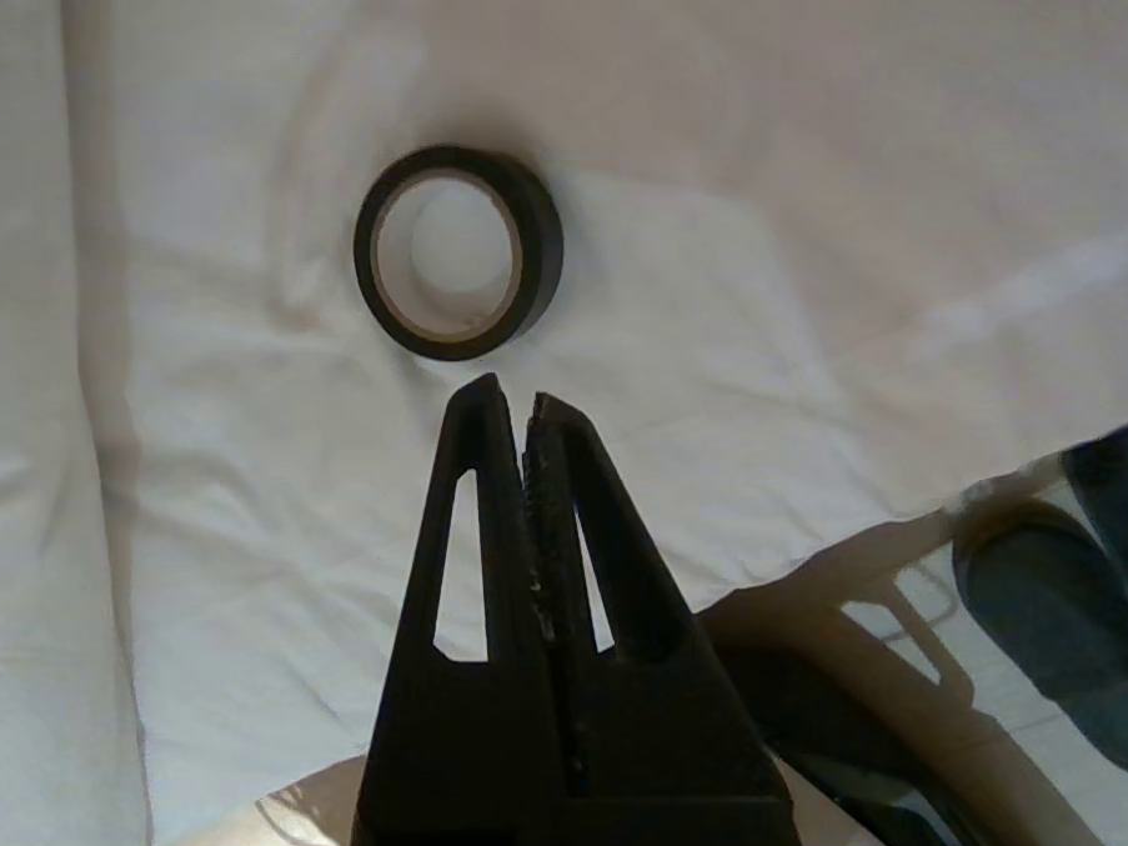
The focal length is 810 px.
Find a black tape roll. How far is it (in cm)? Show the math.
Pixel: (517, 191)
Edges: (437, 357), (477, 150)
Span in the image = √((477 - 437)² + (357 - 150)²) = 211 px
Actual span ≈ 5.7 cm
Depth = focal length · actual span / span in the image = 810 · 5.7 / 211 = 21.9 cm
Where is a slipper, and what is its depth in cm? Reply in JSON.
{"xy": [1039, 585], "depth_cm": 62.9}
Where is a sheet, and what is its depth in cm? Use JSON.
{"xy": [906, 198], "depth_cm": 18.2}
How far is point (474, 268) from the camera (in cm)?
22.9
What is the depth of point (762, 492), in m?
0.225
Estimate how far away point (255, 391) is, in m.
0.271
